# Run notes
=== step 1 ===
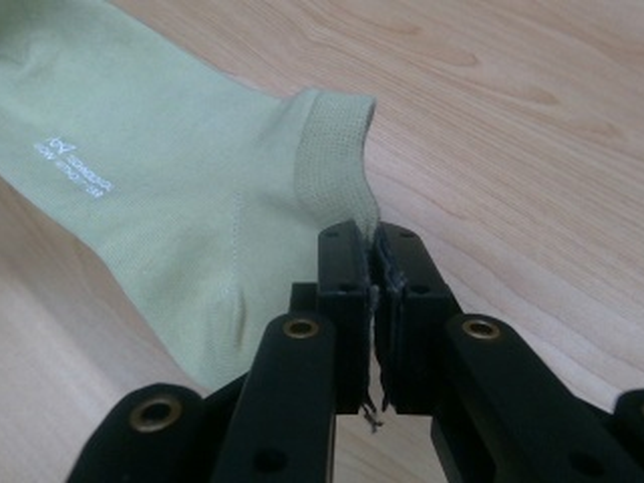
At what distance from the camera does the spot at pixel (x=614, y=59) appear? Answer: approximately 10.2 inches
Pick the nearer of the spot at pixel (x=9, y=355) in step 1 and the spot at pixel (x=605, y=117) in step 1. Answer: the spot at pixel (x=9, y=355) in step 1
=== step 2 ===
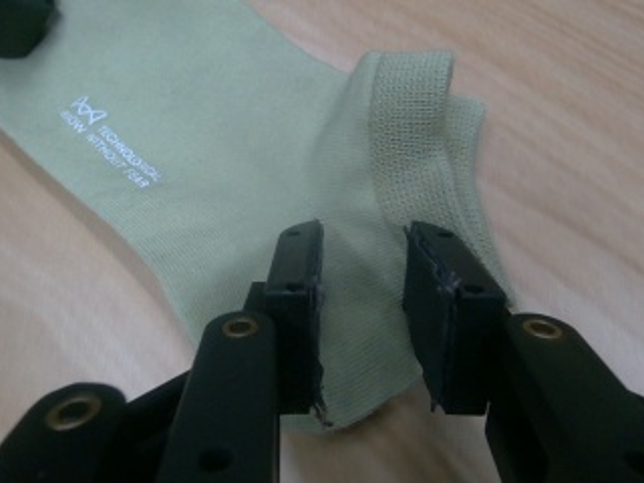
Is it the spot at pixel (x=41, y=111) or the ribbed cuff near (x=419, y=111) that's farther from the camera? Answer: the spot at pixel (x=41, y=111)
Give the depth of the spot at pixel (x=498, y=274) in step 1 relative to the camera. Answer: approximately 8.1 inches
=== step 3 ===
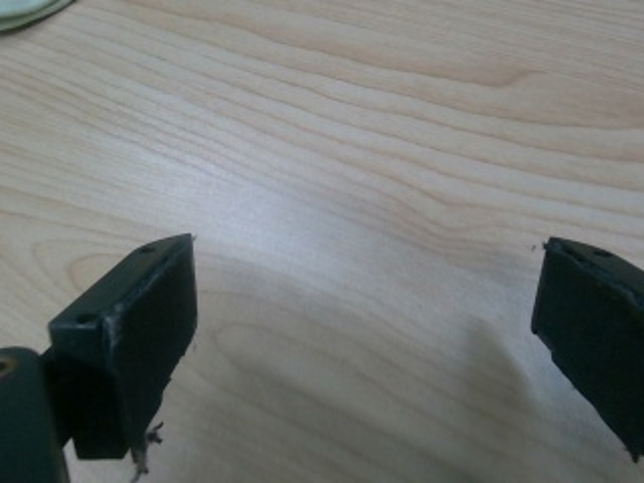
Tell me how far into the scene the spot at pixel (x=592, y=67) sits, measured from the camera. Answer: approximately 6.3 inches
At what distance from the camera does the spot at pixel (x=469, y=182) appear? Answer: approximately 5.4 inches
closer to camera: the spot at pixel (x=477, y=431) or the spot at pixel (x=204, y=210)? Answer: the spot at pixel (x=477, y=431)
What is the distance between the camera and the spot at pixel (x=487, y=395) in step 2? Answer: approximately 2.9 inches
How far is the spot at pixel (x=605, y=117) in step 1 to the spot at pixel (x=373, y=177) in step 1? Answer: approximately 5.3 inches
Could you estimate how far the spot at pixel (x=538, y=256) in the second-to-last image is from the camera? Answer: approximately 4.6 inches
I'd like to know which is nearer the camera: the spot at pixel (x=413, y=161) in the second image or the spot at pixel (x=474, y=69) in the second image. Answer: the spot at pixel (x=413, y=161) in the second image
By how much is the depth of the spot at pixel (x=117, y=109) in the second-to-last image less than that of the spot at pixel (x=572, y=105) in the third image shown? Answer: 1.2 inches
